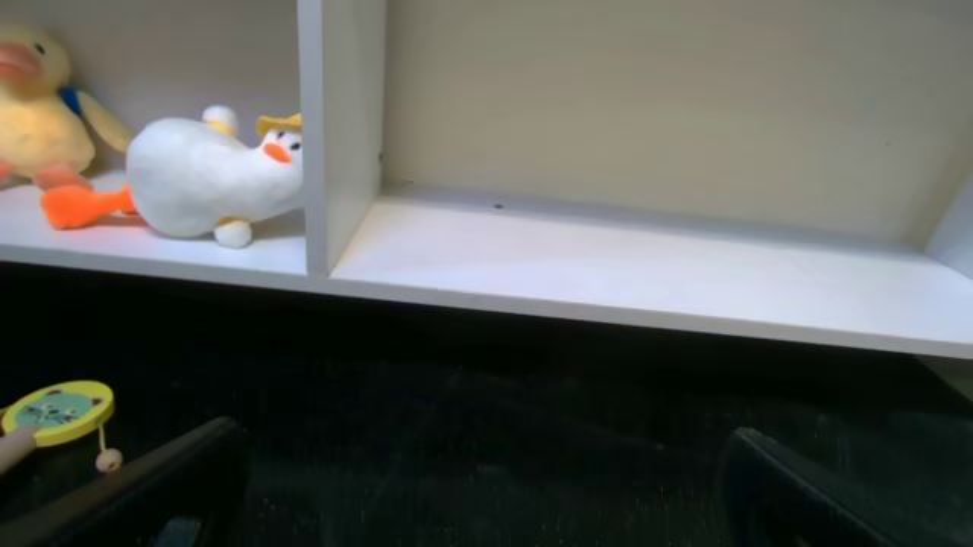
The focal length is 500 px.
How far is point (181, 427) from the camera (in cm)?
29.9
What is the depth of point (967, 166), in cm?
47.9
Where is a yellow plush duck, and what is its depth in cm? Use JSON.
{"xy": [37, 99], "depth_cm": 35.9}
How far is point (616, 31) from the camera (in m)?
0.42
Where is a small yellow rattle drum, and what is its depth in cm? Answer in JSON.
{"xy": [55, 414], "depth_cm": 28.1}
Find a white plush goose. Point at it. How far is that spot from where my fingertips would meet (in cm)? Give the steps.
Where the fingertips would meet: pixel (485, 431), depth ≈ 9.9 cm
White plush goose: pixel (213, 173), depth ≈ 30.2 cm
Forward = object depth − fingertip depth = 30.2 − 9.9 = 20.3 cm
Right of the fingertips ≈ -16.5 cm
Down from the fingertips ≈ -9.4 cm
Straight-line distance = √(forward² + right² + down²) = √(20.3² + (-16.5)² + (-9.4)²) = 27.8 cm
